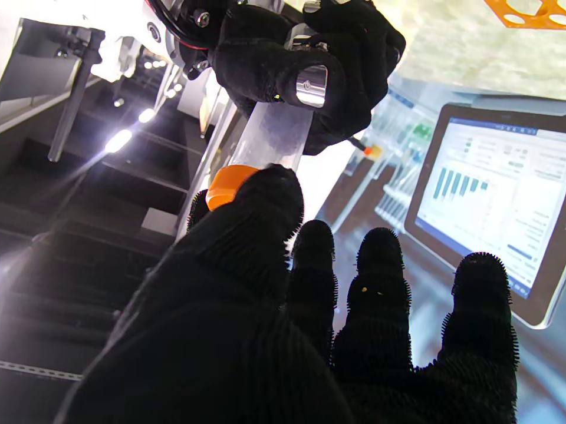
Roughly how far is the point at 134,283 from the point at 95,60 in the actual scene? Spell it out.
Three hundred twenty centimetres

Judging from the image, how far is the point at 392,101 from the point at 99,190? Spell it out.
Four hundred seventy-eight centimetres

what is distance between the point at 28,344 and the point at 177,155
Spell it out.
Three hundred nineteen centimetres

